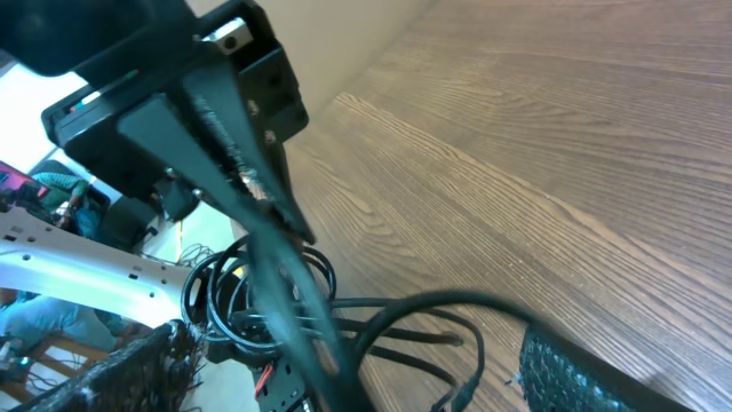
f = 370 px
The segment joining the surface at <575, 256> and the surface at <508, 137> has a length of 21.3 cm.
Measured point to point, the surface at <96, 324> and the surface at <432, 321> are 166.1 cm apart.
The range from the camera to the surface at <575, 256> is 37.1 cm.
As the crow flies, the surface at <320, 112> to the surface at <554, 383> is 92.9 cm.
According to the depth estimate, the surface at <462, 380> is 36.2 cm from the camera.
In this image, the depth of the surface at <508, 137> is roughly 52.5 cm.
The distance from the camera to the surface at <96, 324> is 152.5 cm.
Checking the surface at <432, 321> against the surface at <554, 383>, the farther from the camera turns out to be the surface at <432, 321>.
